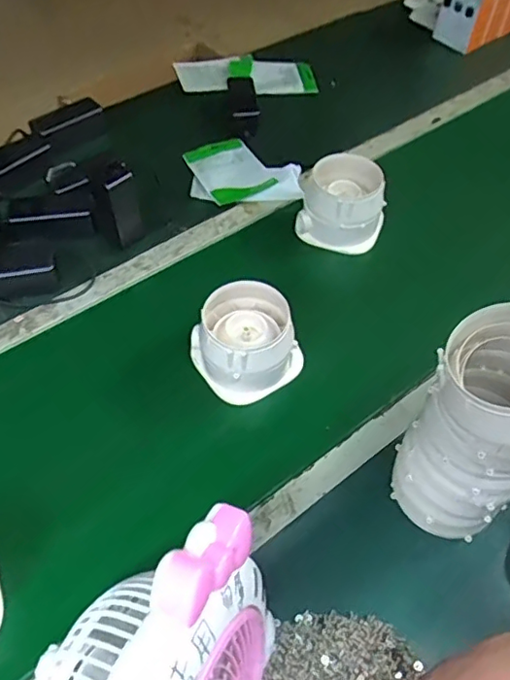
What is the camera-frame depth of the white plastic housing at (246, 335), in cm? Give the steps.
Opposite edges: (246, 280), (246, 405)
Actual size across the view ≈ 17.0 cm
Size in pixels = 405 - 280 = 125 px
Focal length ≈ 570 px
Distance from the camera = focal length * actual size / size in pixels = 570 * 17.0 / 125 = 77.5 cm
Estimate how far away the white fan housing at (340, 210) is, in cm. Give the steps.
Opposite edges: (343, 152), (343, 254)
Actual size across the view ≈ 17.1 cm
Size in pixels = 254 - 152 = 102 px
Distance from the camera = focal length * actual size / size in pixels = 570 * 17.1 / 102 = 95.6 cm
